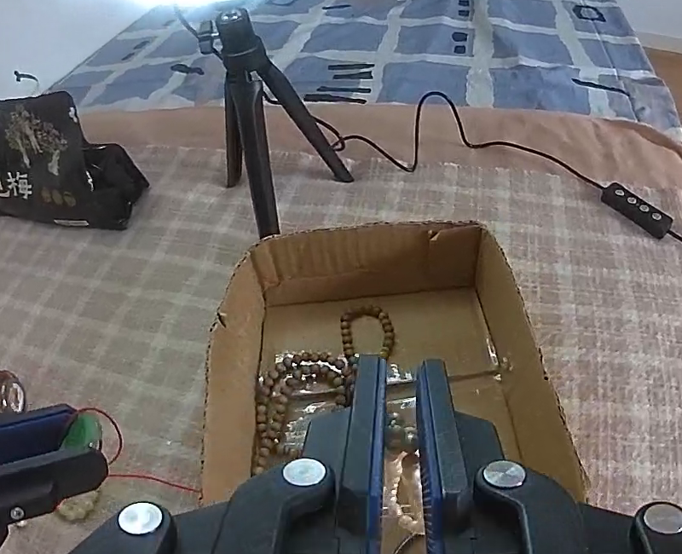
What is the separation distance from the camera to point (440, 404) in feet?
0.34

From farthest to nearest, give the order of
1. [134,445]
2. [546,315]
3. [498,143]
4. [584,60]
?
[584,60] > [498,143] > [546,315] > [134,445]

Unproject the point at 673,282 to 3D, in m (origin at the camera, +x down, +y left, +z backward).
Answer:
(0.009, -0.260, -0.352)

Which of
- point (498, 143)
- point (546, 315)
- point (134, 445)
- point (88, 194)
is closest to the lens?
point (134, 445)

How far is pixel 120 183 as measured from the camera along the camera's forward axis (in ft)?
1.53

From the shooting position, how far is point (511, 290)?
0.30m

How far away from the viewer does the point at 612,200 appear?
414 millimetres

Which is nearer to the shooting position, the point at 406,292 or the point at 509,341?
the point at 509,341

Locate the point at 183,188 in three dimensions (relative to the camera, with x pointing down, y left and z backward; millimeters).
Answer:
(-86, 158, -503)

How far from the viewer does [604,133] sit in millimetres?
494

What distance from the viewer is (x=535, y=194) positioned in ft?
1.44

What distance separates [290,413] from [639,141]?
0.45m

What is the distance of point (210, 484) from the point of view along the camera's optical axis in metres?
0.24

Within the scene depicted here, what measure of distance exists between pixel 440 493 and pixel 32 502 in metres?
0.13

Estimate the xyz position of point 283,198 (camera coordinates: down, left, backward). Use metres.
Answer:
(-0.072, 0.053, -0.478)

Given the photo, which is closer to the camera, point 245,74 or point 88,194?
point 245,74

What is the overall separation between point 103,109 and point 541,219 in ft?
2.00

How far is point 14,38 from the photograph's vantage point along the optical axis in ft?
2.30

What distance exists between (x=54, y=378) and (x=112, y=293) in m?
0.09

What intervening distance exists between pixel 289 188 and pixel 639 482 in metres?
0.38

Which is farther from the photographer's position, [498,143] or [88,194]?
[498,143]

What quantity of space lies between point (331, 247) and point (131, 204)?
250 millimetres

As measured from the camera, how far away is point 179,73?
718 mm
